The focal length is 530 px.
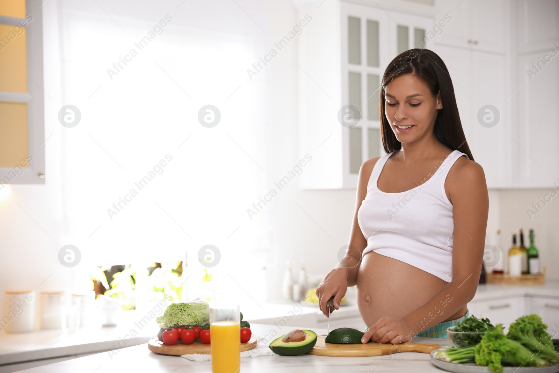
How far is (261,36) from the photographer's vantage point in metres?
3.14

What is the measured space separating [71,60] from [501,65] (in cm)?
282

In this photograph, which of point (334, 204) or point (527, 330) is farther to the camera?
point (334, 204)

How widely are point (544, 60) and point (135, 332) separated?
316cm

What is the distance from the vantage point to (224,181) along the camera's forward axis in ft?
9.73

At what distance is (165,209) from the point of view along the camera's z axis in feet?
9.04

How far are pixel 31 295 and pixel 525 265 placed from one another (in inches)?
120

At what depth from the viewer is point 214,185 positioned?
9.61 ft

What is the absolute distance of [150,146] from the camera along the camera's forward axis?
274 cm

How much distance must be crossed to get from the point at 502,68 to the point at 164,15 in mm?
2361

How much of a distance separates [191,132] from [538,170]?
2373mm

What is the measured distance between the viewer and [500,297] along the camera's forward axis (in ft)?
10.8

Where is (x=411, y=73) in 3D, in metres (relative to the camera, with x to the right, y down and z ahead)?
(0.36, -0.31, 1.47)

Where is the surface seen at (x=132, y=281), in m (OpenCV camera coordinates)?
(-0.75, 0.49, 2.73)

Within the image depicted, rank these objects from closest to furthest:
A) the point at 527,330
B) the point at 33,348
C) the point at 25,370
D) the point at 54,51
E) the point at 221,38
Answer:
the point at 527,330 < the point at 25,370 < the point at 33,348 < the point at 54,51 < the point at 221,38

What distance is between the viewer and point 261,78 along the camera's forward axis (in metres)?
3.13

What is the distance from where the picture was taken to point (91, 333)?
7.39ft

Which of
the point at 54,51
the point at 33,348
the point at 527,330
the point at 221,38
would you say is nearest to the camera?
the point at 527,330

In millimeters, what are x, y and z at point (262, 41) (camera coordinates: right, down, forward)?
(-100, -853, 3141)

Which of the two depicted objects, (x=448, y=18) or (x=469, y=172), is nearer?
(x=469, y=172)

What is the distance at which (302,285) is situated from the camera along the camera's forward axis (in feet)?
9.83

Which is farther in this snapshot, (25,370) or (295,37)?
(295,37)

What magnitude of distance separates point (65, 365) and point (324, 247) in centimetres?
223
